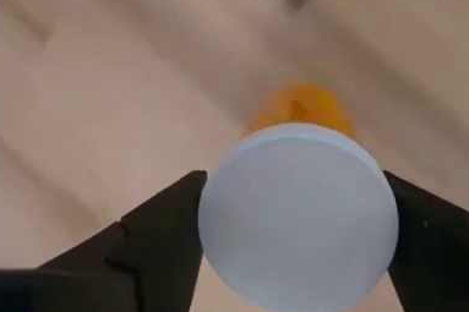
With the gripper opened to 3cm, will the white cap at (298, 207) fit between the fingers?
no

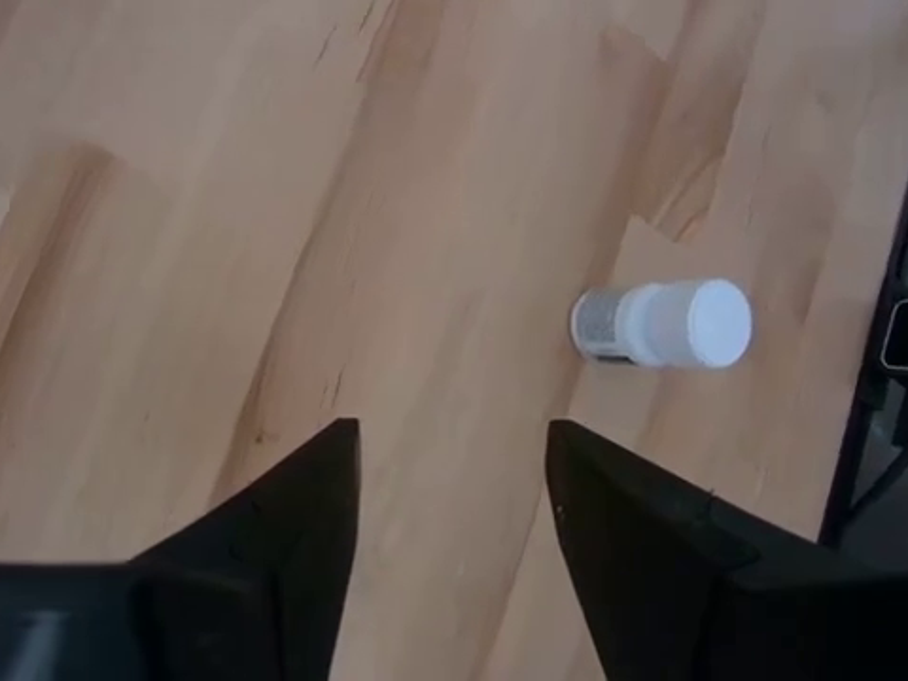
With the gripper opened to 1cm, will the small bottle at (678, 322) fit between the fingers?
no

